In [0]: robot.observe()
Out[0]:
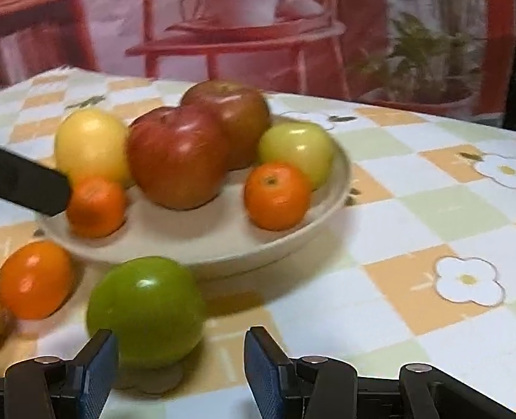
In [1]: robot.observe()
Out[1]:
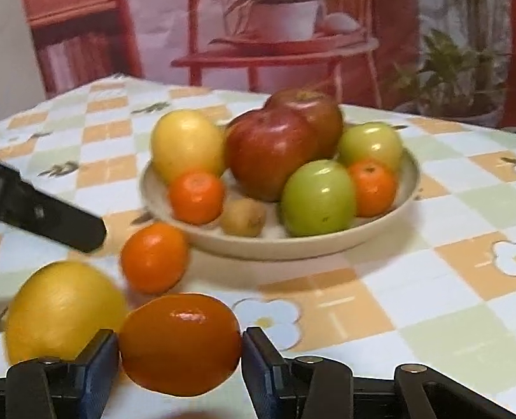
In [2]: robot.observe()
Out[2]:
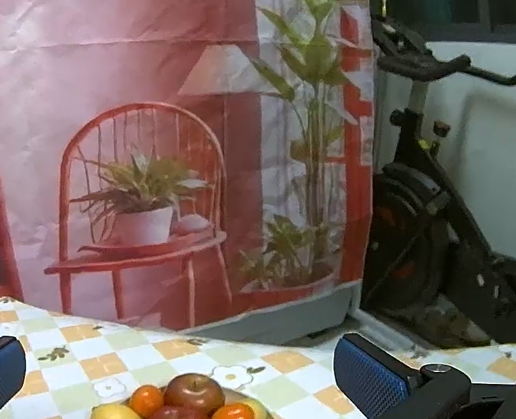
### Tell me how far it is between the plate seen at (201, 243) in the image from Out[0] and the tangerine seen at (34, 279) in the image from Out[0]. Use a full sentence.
The plate seen at (201, 243) in the image from Out[0] and the tangerine seen at (34, 279) in the image from Out[0] sit about 93 mm from each other.

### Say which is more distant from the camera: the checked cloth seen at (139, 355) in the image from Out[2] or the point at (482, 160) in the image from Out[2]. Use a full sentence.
Checking the checked cloth seen at (139, 355) in the image from Out[2] against the point at (482, 160) in the image from Out[2], the farther from the camera turns out to be the point at (482, 160) in the image from Out[2].

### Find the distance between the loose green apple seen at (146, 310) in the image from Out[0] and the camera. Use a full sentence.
The z-distance from the camera to the loose green apple seen at (146, 310) in the image from Out[0] is 168 mm.

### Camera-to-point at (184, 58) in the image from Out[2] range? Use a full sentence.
From the look of it, the point at (184, 58) in the image from Out[2] is 1047 mm from the camera.

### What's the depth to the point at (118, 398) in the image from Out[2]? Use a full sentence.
The camera is separated from the point at (118, 398) in the image from Out[2] by 525 mm.

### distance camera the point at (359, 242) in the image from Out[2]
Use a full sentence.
Seen from the camera, the point at (359, 242) in the image from Out[2] lies at a depth of 1470 mm.

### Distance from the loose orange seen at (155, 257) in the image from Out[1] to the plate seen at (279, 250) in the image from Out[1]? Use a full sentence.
The loose orange seen at (155, 257) in the image from Out[1] lies at a distance from the plate seen at (279, 250) in the image from Out[1] of about 66 mm.

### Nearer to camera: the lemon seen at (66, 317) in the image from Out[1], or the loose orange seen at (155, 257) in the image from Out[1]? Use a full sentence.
When the lemon seen at (66, 317) in the image from Out[1] and the loose orange seen at (155, 257) in the image from Out[1] are compared by distance to the camera, the closer is the lemon.

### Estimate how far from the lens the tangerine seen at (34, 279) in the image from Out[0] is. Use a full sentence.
The tangerine seen at (34, 279) in the image from Out[0] sits 202 mm from the camera.

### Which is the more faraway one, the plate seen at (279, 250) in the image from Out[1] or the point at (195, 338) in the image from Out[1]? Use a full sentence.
Depth comparison of the plate seen at (279, 250) in the image from Out[1] and the point at (195, 338) in the image from Out[1]: the farther is the plate seen at (279, 250) in the image from Out[1].

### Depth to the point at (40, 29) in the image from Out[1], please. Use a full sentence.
The camera is separated from the point at (40, 29) in the image from Out[1] by 835 mm.

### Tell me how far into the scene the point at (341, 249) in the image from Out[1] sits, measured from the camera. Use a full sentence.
The image puts the point at (341, 249) in the image from Out[1] at a depth of 265 mm.

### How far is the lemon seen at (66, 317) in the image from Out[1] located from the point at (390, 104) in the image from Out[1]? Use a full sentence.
The segment joining the lemon seen at (66, 317) in the image from Out[1] and the point at (390, 104) in the image from Out[1] has a length of 1040 mm.

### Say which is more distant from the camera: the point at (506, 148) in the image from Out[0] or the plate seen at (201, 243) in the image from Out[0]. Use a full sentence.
Of the point at (506, 148) in the image from Out[0] and the plate seen at (201, 243) in the image from Out[0], the one with the larger depth is the point at (506, 148) in the image from Out[0].

